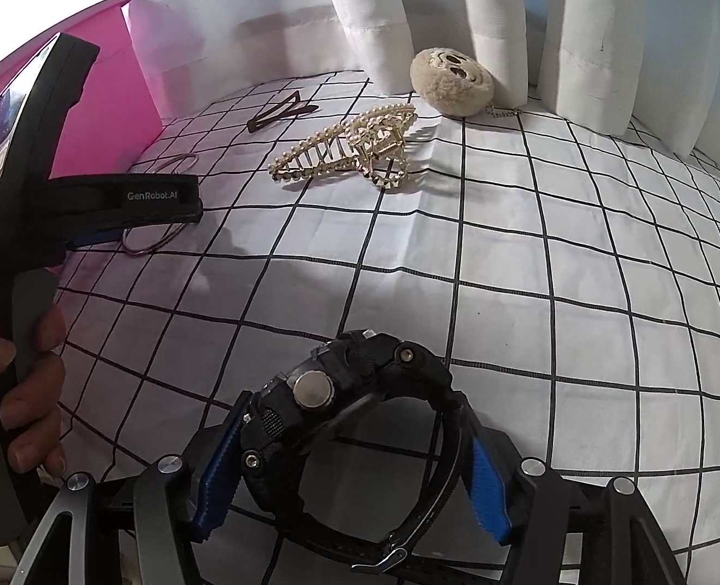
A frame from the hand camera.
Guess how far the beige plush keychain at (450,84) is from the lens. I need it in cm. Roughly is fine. The depth is 20 cm.
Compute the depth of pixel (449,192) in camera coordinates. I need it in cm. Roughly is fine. Its depth is about 18 cm.
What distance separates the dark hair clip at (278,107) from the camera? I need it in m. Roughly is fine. The depth is 0.28 m.
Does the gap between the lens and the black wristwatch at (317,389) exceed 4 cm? yes
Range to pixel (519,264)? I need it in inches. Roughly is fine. Pixel (519,264) sits about 6 in away.
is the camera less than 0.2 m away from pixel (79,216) yes
